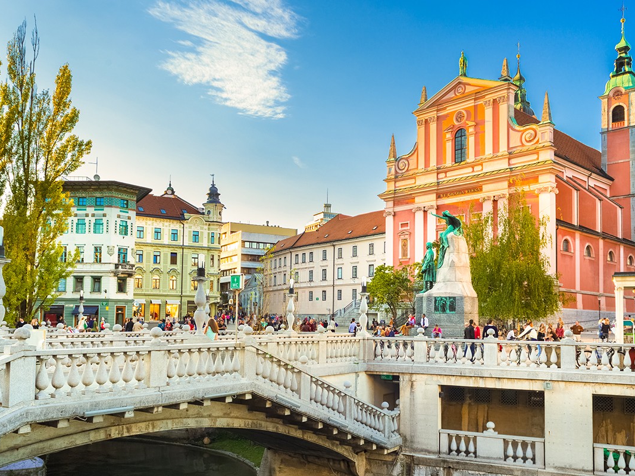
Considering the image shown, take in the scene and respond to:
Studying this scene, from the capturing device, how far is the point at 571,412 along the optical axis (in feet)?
58.1

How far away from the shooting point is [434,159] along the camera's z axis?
170 ft

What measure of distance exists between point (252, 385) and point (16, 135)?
16.2 metres

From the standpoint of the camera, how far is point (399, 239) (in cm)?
5428

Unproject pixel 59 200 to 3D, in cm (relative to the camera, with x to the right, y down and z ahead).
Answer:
(-954, -137, 2481)

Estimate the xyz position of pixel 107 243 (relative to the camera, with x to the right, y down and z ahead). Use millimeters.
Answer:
(-19624, 474, 62628)

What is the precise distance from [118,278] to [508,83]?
39.1 meters

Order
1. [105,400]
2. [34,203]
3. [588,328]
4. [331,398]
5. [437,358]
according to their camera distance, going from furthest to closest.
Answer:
[588,328] → [34,203] → [437,358] → [331,398] → [105,400]

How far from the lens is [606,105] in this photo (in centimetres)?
5679

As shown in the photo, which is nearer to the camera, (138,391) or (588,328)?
(138,391)

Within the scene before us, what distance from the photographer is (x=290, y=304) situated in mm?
21444

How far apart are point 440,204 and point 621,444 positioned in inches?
1292

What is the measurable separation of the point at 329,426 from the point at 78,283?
5105 centimetres

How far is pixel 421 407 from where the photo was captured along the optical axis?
1972 centimetres

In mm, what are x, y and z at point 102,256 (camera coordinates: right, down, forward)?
(-20069, 1697, 62637)

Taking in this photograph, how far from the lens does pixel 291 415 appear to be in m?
15.3

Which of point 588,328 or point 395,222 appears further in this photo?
point 395,222

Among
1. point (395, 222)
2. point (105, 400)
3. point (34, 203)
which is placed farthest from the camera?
point (395, 222)

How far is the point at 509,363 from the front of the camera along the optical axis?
1872 cm

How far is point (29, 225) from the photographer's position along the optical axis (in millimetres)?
23364

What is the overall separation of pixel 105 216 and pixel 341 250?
26553 mm

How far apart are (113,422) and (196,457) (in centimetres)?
1775

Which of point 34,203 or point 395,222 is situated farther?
point 395,222
